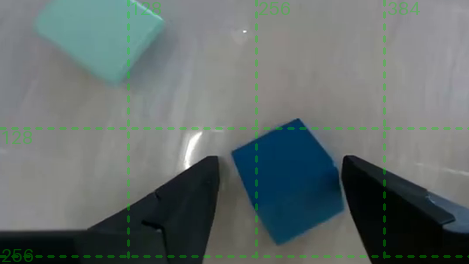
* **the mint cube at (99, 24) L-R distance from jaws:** left: 6.7 centimeters
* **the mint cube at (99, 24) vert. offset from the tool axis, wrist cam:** up: 5.3 centimeters
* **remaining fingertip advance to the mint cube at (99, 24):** 0.8 centimeters
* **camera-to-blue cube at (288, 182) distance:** 10.0 centimeters
